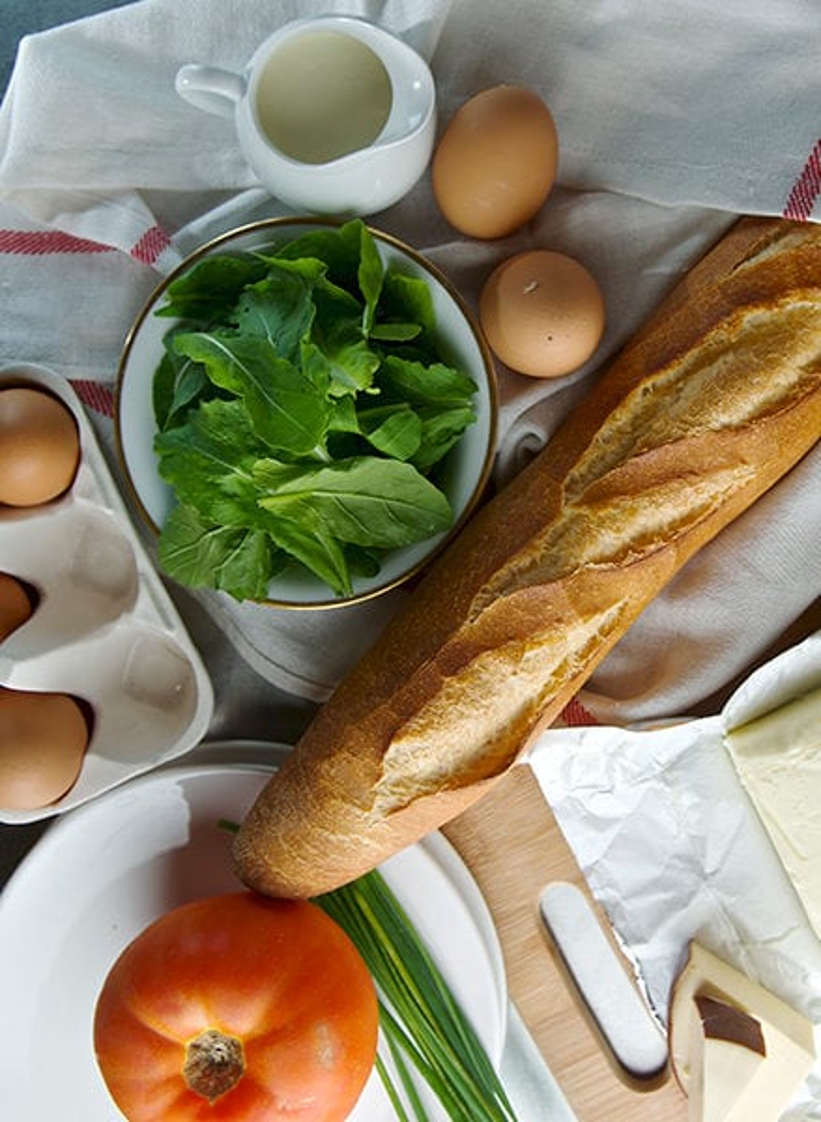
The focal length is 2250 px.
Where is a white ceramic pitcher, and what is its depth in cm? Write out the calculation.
Position in the image: (326, 113)
Endpoints: (178, 73), (432, 143)
Apparent span = √((432 - 178)² + (143 - 73)²) = 263 px
Real span ≈ 9.4 cm
Distance from the camera = focal length × real span / apparent span = 2250 × 9.4 / 263 = 80.4 cm
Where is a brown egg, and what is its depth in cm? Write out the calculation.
Position in the image: (496, 161)
Endpoints: (468, 234), (524, 88)
Apparent span = √((524 - 468)² + (234 - 88)²) = 156 px
Real span ≈ 5.6 cm
Distance from the camera = focal length × real span / apparent span = 2250 × 5.6 / 156 = 80.8 cm
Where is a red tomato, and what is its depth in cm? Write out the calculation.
Position in the image: (236, 1016)
Endpoints: (94, 1031), (374, 1001)
Apparent span = √((374 - 94)² + (1031 - 1001)²) = 282 px
Real span ≈ 10.0 cm
Distance from the camera = focal length × real span / apparent span = 2250 × 10.0 / 282 = 79.8 cm
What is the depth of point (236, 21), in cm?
84.1
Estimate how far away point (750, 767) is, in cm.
84.3
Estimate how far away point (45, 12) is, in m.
0.882
